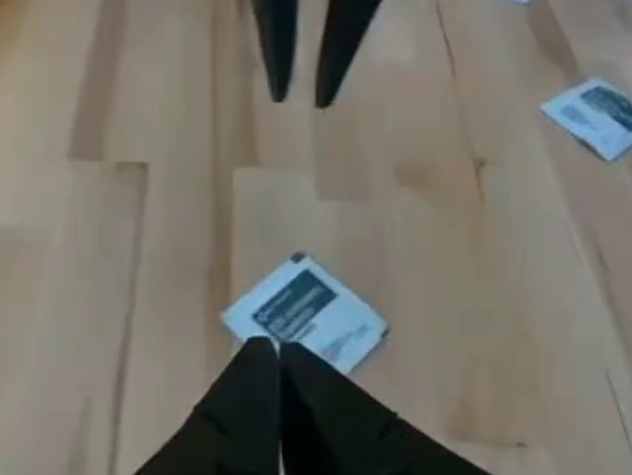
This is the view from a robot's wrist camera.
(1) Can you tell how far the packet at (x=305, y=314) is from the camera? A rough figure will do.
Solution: 27 centimetres, roughly.
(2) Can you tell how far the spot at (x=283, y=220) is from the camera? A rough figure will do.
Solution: 30 centimetres, roughly.
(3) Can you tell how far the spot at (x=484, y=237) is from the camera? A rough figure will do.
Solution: 31 centimetres, roughly.
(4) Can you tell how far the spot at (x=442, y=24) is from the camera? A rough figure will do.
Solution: 41 centimetres, roughly.
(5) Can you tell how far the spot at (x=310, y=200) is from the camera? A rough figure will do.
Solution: 31 centimetres, roughly.
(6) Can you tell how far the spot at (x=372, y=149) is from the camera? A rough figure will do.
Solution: 34 centimetres, roughly.
